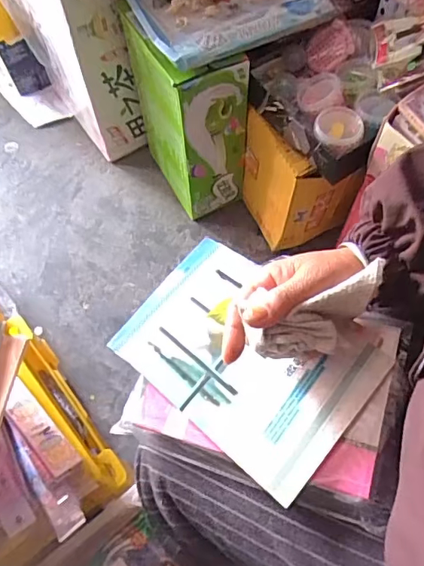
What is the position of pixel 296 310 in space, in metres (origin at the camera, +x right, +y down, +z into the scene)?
(0.059, 0.019, 0.338)

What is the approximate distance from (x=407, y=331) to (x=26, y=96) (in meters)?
0.978

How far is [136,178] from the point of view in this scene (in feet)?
3.293

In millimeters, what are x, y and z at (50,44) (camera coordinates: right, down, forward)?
(-296, -439, 914)

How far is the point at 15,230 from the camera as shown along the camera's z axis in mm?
969

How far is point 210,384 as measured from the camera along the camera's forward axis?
411mm

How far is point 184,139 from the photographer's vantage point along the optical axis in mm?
755

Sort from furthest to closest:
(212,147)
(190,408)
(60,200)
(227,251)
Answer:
1. (60,200)
2. (212,147)
3. (227,251)
4. (190,408)

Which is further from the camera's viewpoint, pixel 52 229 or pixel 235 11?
pixel 52 229

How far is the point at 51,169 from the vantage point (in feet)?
3.365

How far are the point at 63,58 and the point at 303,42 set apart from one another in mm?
453

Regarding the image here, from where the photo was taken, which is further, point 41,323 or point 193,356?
point 41,323

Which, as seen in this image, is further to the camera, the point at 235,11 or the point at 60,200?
the point at 60,200

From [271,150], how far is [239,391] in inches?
18.55

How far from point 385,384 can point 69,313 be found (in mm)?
648

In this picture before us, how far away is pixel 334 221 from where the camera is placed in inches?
35.36

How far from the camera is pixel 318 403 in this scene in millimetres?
382

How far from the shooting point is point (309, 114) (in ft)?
2.262

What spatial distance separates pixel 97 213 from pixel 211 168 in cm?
26.5

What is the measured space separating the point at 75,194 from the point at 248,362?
701mm

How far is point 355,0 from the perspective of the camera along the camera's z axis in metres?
0.786

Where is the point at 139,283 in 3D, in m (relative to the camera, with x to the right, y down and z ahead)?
(-0.133, 0.001, 0.925)

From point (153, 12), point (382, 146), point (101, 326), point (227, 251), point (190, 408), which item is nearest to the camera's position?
point (190, 408)
